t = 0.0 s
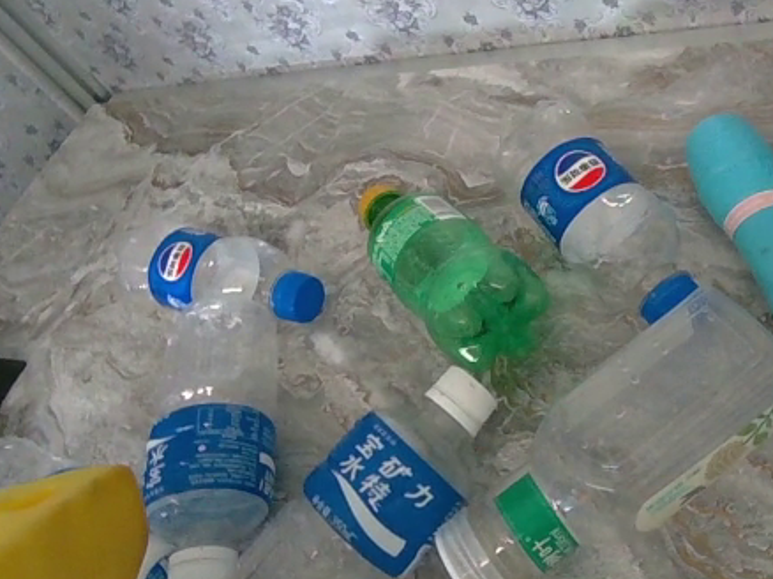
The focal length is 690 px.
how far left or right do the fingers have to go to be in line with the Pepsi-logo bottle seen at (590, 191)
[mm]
Around 58mm right.

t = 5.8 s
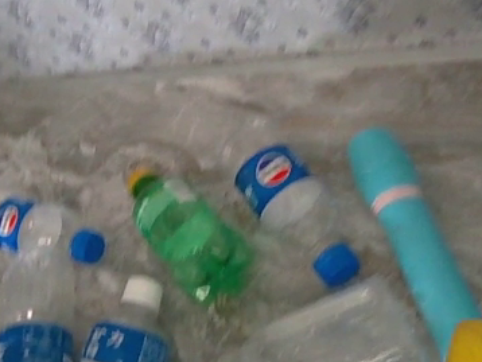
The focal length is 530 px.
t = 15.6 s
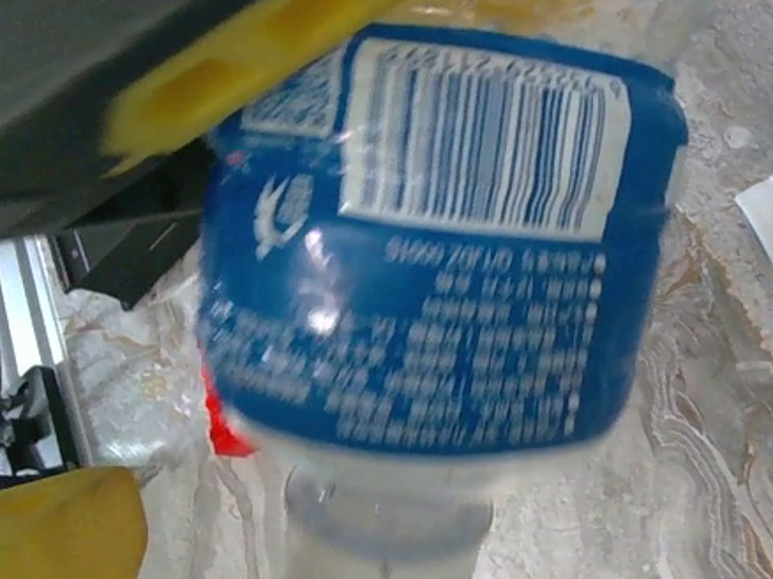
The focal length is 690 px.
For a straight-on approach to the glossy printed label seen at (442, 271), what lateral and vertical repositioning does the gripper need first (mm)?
Adjust 4mm left and 43mm up.

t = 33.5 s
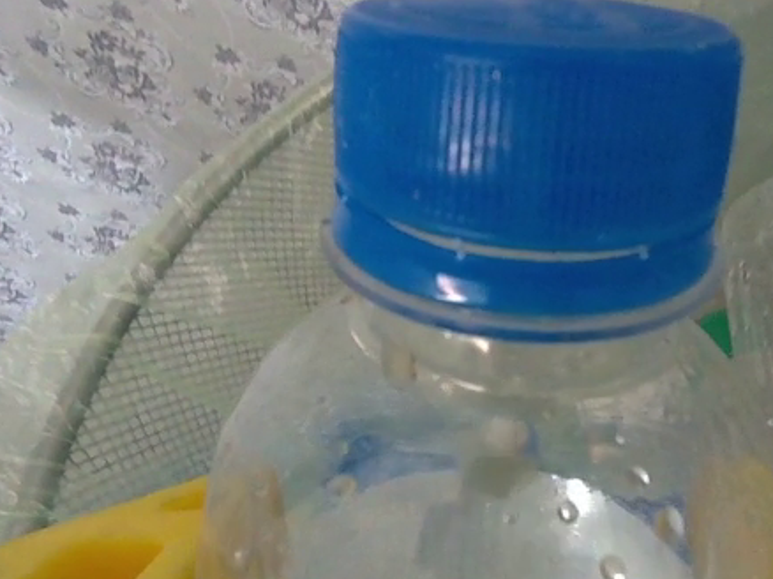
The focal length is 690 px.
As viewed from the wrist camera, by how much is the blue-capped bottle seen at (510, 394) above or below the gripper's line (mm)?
You need 24mm up.

